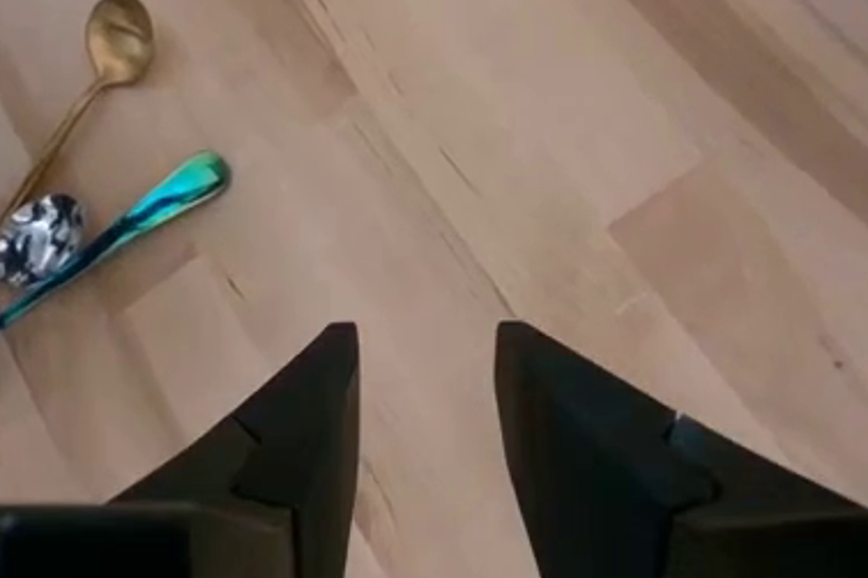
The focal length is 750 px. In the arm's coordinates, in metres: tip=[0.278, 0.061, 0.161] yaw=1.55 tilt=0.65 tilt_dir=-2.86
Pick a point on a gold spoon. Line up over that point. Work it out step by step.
Gold spoon: at (104, 51)
Where the gripper would land: (503, 393)
Offset right in the picture: about -0.166 m
Offset up in the picture: about 0.147 m
Picture right, in the arm's axes = (cos(yaw), sin(yaw)) = (cos(1.55), sin(1.55)) = (0.021, 1.000)
Picture up, in the arm's axes = (-sin(yaw), cos(yaw)) = (-1.000, 0.021)
Move = offset right * picture right + offset up * picture up = -0.166 * (0.021, 1.000) + 0.147 * (-1.000, 0.021) = (-0.150, -0.163) m
Goal = tip + move = (0.278, 0.061) + (-0.150, -0.163) = (0.128, -0.102) m
Distance to move = sqrt((-0.150)^2 + (-0.163)^2) = 0.222 m
Lined up before the move (within 0.02 m)? 0.222 >= 0.02, so no
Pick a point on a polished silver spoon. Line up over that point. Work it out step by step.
Polished silver spoon: at (33, 233)
Where the gripper would land: (503, 393)
Offset right in the picture: about -0.189 m
Offset up in the picture: about 0.064 m
Picture right, in the arm's axes = (cos(yaw), sin(yaw)) = (cos(1.55), sin(1.55)) = (0.021, 1.000)
Picture up, in the arm's axes = (-sin(yaw), cos(yaw)) = (-1.000, 0.021)
Move = offset right * picture right + offset up * picture up = -0.189 * (0.021, 1.000) + 0.064 * (-1.000, 0.021) = (-0.068, -0.188) m
Goal = tip + move = (0.278, 0.061) + (-0.068, -0.188) = (0.210, -0.127) m
Distance to move = sqrt((-0.068)^2 + (-0.188)^2) = 0.200 m
Lined up before the move (within 0.02 m)? 0.200 >= 0.02, so no
